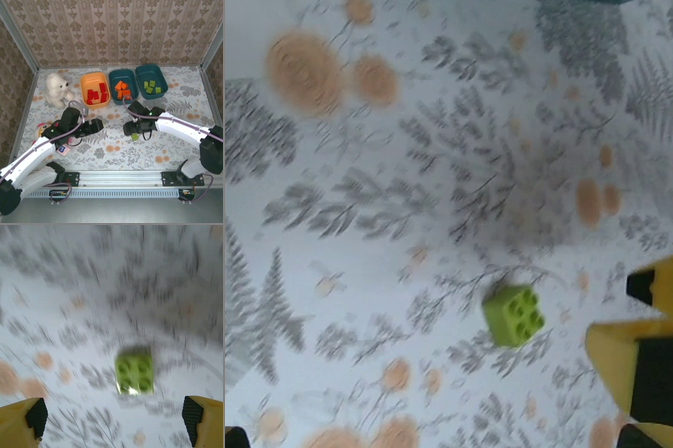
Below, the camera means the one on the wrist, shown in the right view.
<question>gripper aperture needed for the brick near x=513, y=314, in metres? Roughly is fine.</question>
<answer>0.04 metres.</answer>
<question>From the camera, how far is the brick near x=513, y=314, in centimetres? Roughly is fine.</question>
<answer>29 centimetres.</answer>
